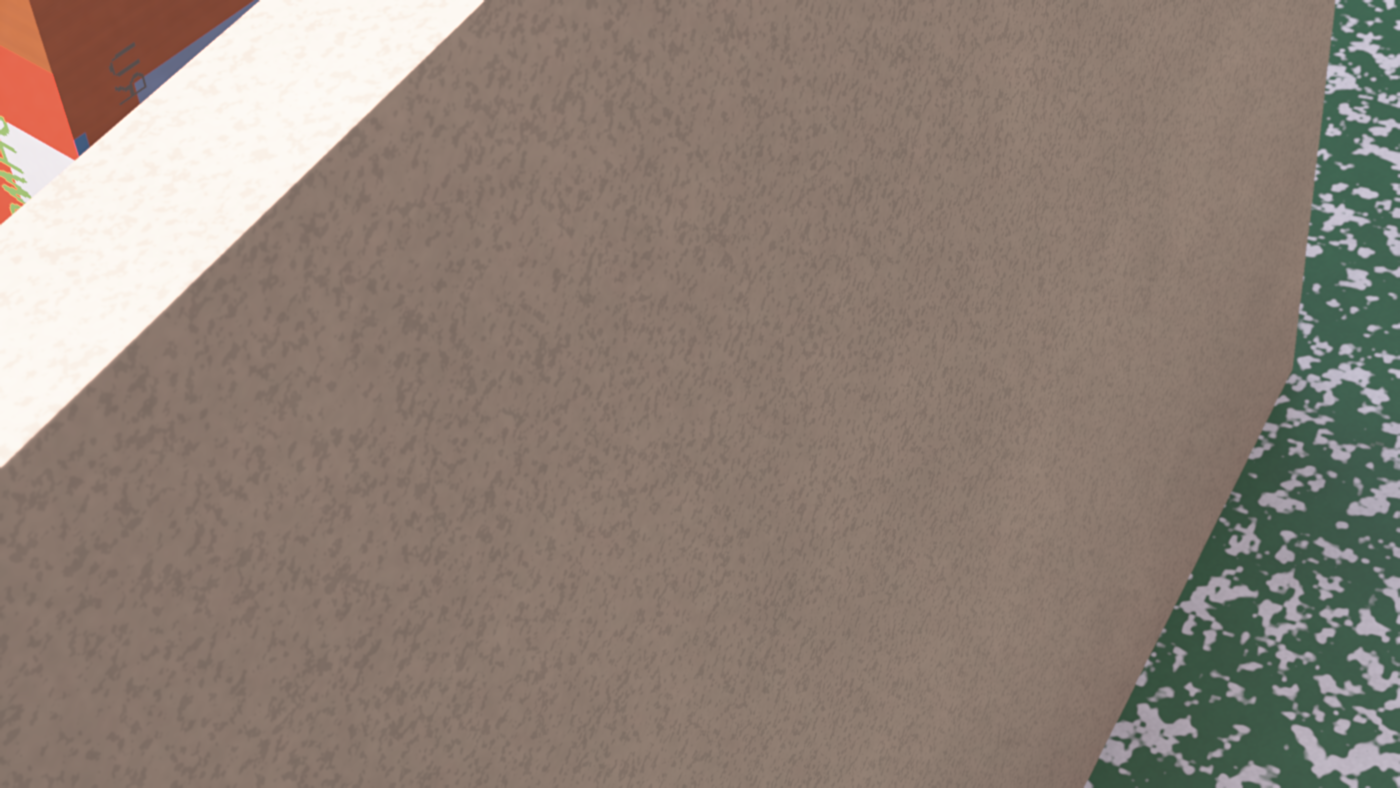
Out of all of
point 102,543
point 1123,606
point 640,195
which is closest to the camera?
point 102,543

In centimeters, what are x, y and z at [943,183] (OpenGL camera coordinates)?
(2.4, 2.1, -19.3)

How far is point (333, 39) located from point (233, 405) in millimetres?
24

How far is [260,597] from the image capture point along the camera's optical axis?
0.115 metres

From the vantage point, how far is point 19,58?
158 millimetres

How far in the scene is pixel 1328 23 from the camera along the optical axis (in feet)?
1.080

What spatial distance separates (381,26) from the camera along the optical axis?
0.117 m

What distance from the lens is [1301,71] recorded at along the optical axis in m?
0.321

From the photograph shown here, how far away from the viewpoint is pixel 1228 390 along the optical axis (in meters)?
0.341

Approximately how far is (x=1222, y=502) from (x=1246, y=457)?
0.045 feet

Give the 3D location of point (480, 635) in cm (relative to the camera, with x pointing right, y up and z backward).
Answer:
(-1.6, -1.7, -13.8)

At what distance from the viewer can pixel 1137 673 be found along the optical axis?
1.116 feet

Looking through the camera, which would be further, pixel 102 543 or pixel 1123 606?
pixel 1123 606

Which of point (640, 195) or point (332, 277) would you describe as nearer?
point (332, 277)

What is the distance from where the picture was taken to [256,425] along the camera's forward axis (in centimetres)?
11.0

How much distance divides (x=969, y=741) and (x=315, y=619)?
15.3 cm

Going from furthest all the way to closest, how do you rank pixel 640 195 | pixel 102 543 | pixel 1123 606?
pixel 1123 606
pixel 640 195
pixel 102 543

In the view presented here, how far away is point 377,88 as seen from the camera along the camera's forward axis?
0.369ft

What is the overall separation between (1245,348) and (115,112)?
0.760 ft

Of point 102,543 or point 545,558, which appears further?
point 545,558

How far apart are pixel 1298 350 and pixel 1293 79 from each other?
0.295 feet

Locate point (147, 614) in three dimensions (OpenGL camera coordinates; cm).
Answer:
(-3.0, -1.2, -10.6)

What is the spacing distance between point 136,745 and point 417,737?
0.095 ft
